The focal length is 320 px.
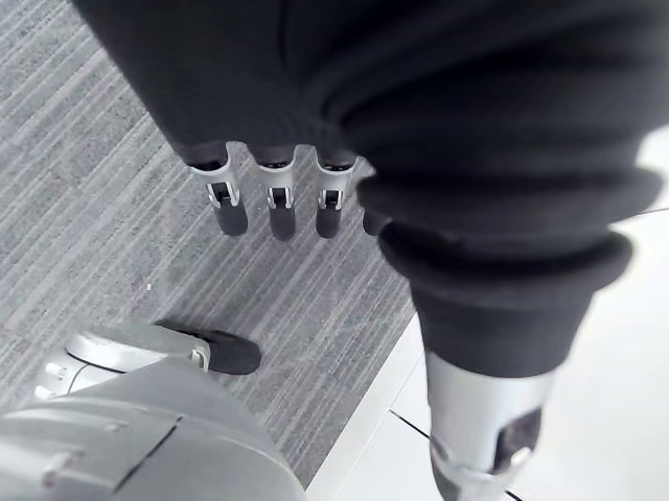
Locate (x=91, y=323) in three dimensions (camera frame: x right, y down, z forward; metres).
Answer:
(-0.374, 0.101, 0.463)

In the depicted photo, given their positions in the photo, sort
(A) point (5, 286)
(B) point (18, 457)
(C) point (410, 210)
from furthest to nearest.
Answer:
(A) point (5, 286), (B) point (18, 457), (C) point (410, 210)

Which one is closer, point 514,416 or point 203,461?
point 514,416

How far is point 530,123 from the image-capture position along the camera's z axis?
0.05 metres

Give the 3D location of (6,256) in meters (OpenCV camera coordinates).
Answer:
(-0.479, 0.003, 0.439)

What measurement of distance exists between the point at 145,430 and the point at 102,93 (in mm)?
533

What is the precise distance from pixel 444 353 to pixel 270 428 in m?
0.54

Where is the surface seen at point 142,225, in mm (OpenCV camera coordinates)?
(-303, -44, 473)

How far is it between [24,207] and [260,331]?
0.38m

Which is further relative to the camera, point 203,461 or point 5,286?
point 5,286

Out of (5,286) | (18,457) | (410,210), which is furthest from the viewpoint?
(5,286)

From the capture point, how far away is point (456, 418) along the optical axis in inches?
2.90

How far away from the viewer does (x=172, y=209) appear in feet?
1.57

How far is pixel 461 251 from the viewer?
0.06 meters

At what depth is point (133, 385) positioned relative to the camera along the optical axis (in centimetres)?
15.2

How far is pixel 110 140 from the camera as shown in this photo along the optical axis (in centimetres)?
46.1

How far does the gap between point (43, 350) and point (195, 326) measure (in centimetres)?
20.9

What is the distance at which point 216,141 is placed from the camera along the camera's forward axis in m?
0.09

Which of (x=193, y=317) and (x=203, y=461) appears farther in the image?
(x=193, y=317)

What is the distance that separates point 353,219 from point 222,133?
46.4cm

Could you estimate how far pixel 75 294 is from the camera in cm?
45.8

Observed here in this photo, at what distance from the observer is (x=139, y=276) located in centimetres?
47.4

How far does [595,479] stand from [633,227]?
336mm
